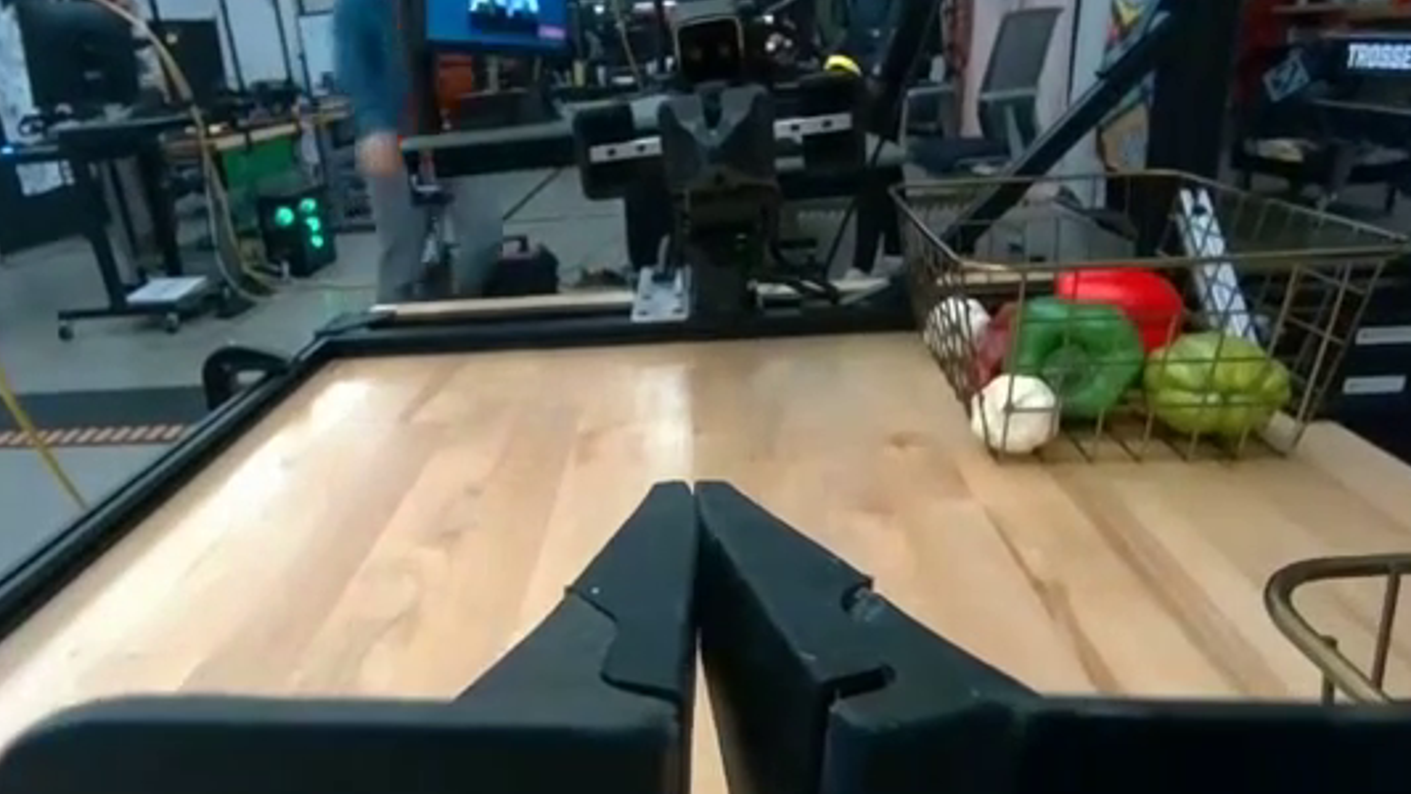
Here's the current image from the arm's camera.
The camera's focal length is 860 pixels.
Looking through the camera, the green pepper @ column 1076, row 350 is about 20.3 inches away.
In reality, the green pepper @ column 1076, row 350 is 2.9 inches wide.
